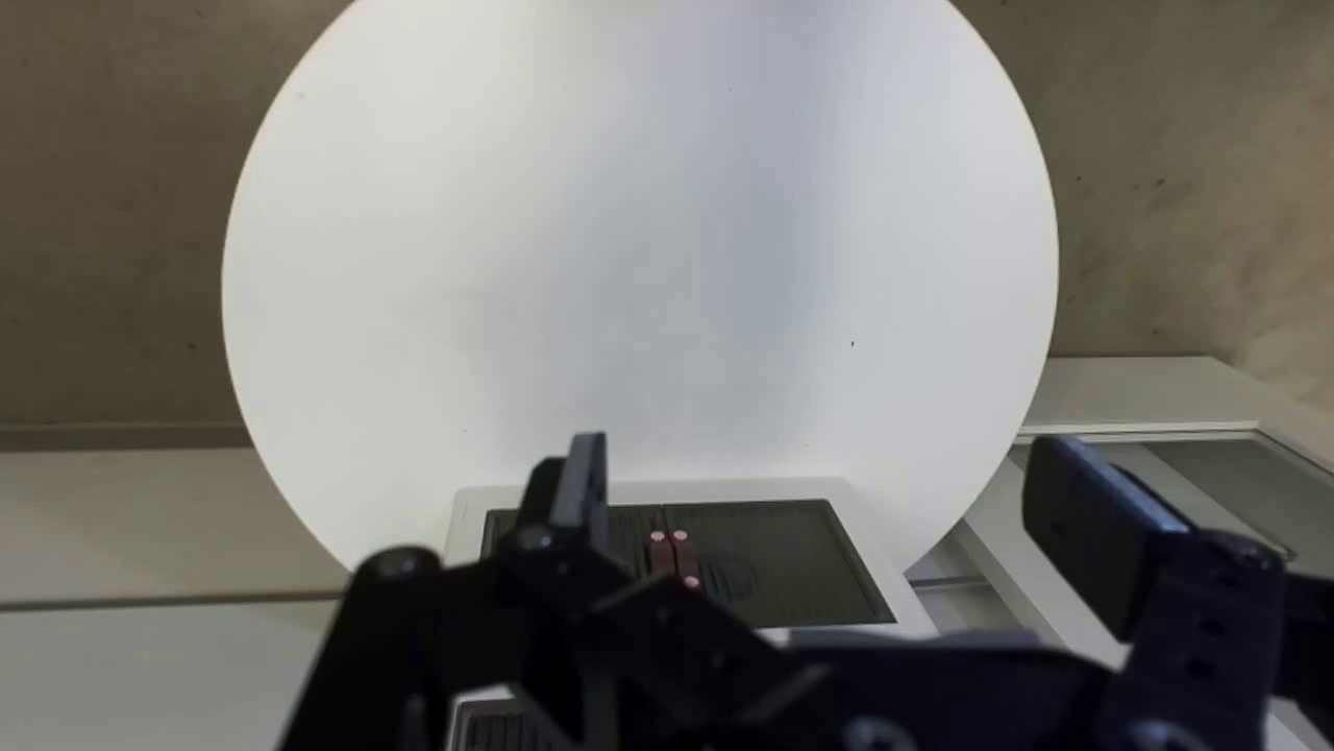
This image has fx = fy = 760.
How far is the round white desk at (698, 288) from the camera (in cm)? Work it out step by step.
Real span ≈ 91.1 cm
Edge pixels: (225, 239), (1052, 326)
Span in pixels = sqrt((1052 - 225)^2 + (326 - 239)^2) = 832 px
Distance = focal length * real span / span in pixels = 760 * 91.1 / 832 = 83.2 cm
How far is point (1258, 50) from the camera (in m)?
1.594
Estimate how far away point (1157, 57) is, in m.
1.581
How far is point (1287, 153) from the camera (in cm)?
169.5
